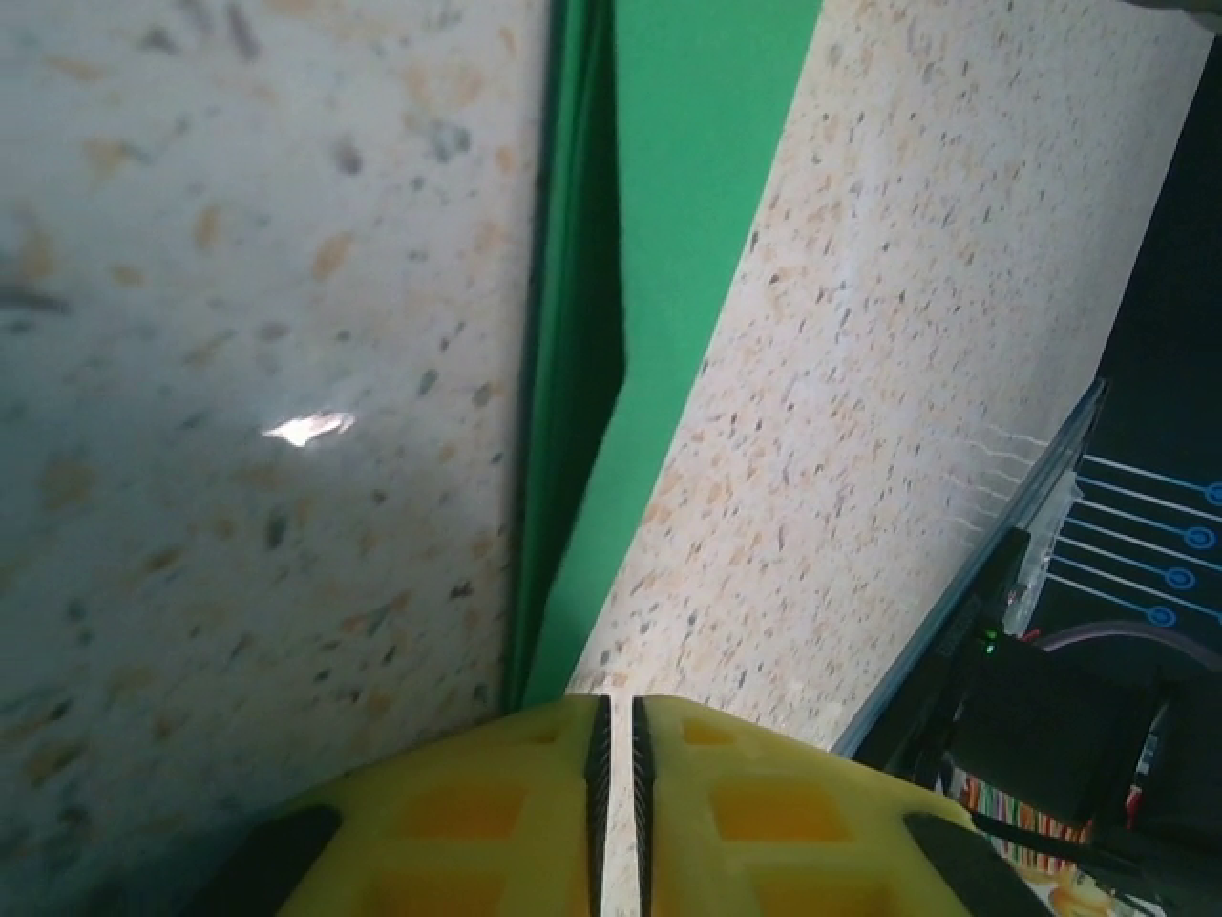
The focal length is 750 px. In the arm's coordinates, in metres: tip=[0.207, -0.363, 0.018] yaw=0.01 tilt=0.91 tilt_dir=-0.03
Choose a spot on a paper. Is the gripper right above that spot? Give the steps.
Paper: at (669, 230)
Spot straight below the gripper: (575, 701)
Error right in the image ≈ 0.014 m
Error up in the image ≈ 0.059 m
Image right, in the arm's axes = (cos(yaw), sin(yaw)) = (cos(0.01), sin(0.01)) = (1.000, 0.010)
Image up, in the arm's axes = (-sin(yaw), cos(yaw)) = (-0.010, 1.000)
Move = error right × image right + error up × image up = 0.014 × (1.000, 0.010) + 0.059 × (-0.010, 1.000) = (0.013, 0.059) m
New position = tip + move = (0.207, -0.363) + (0.013, 0.059) = (0.220, -0.304) m
Distance to move = √(0.013² + 0.059²) = 0.060 m
Lined up (within 0.02 m)? 0.060 ≥ 0.02, so no
